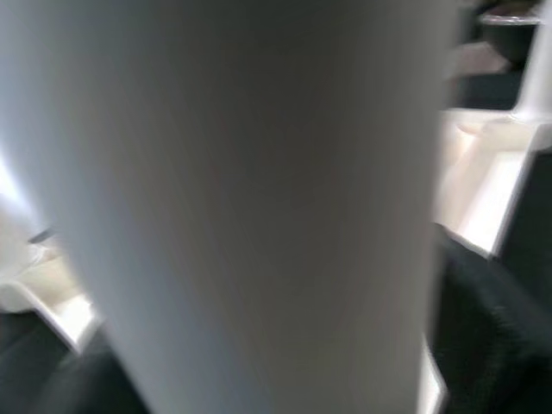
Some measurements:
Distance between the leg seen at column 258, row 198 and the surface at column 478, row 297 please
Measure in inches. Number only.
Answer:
1.7
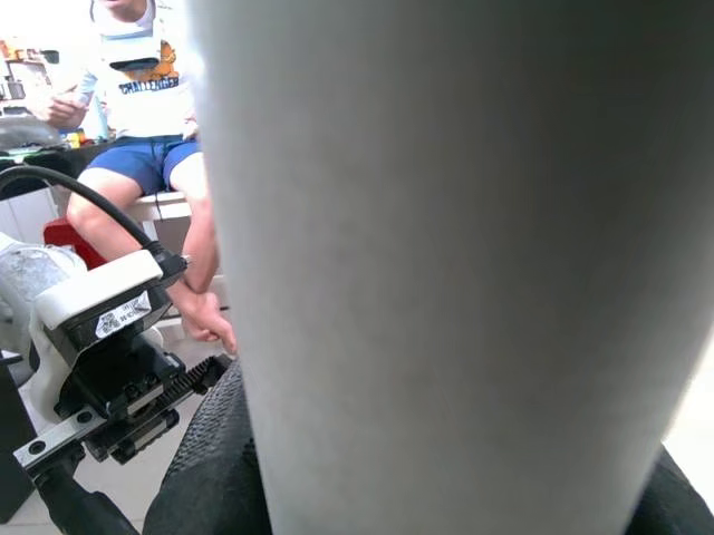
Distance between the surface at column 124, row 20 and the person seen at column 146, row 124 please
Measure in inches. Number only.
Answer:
9.0
